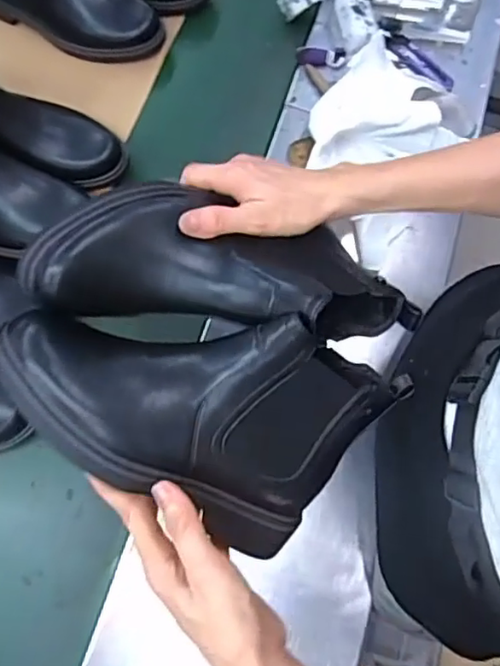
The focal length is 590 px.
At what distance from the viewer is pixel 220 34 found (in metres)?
0.753

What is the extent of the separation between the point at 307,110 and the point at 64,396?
45.8 cm

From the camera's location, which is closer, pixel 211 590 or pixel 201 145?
pixel 211 590

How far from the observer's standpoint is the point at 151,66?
735 millimetres

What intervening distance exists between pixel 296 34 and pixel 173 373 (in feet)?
1.785

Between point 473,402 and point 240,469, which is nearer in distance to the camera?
point 473,402

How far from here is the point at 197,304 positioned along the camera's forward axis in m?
0.440

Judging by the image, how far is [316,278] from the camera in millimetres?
426

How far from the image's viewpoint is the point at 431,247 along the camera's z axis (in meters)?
0.642

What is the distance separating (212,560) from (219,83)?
58.8 cm

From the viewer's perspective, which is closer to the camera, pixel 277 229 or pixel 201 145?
pixel 277 229

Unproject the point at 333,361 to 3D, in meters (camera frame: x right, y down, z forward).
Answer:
(0.064, 0.019, 0.461)

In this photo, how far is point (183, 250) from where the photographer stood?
0.434 meters

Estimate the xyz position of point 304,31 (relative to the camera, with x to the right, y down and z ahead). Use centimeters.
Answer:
(7.1, -39.7, 73.0)

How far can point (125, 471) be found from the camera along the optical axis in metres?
0.393

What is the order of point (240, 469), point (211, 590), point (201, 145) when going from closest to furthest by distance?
point (211, 590)
point (240, 469)
point (201, 145)

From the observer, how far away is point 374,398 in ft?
1.412

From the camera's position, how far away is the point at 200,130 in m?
0.703

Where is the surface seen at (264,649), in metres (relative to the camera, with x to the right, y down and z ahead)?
(0.008, 0.168, 0.344)

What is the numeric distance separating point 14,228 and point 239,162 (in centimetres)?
28.9

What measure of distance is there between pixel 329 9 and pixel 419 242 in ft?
1.076

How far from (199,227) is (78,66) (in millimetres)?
448

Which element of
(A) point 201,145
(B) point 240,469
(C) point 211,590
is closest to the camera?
(C) point 211,590
